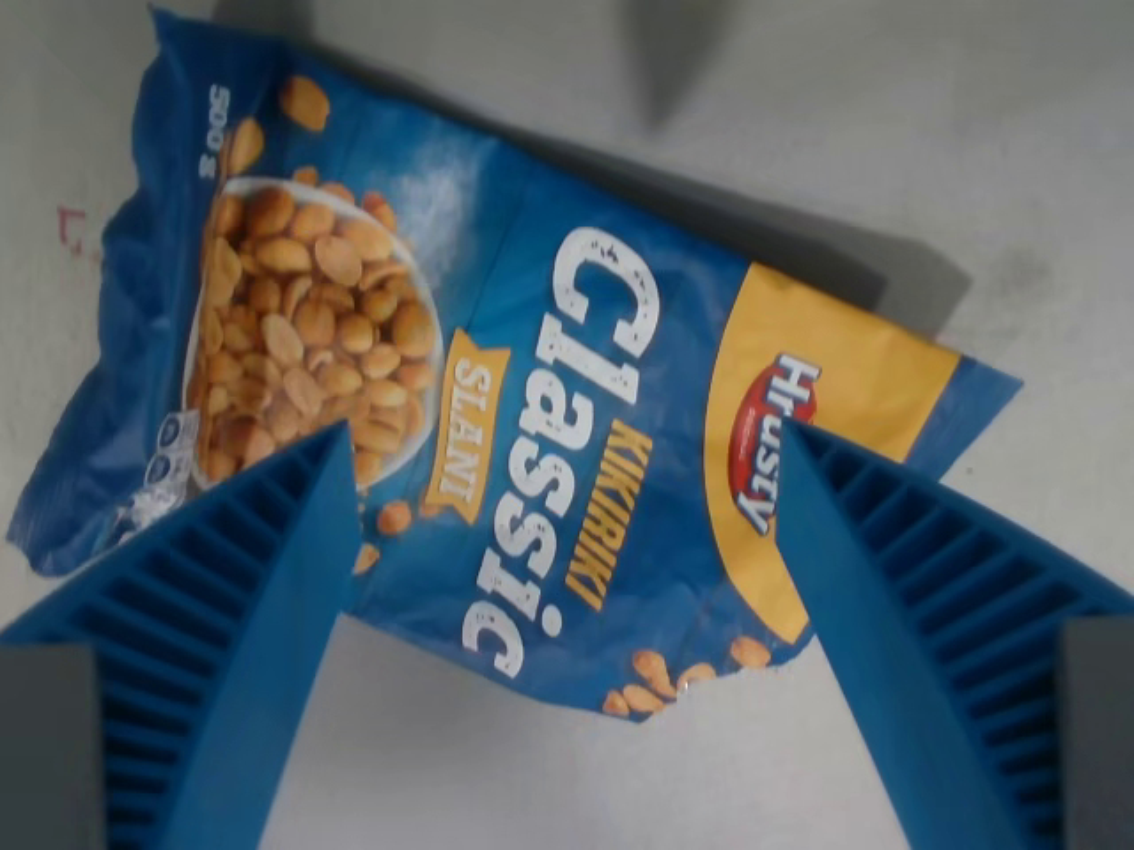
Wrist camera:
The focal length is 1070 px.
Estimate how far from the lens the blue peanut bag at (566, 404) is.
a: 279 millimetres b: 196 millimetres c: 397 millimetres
a
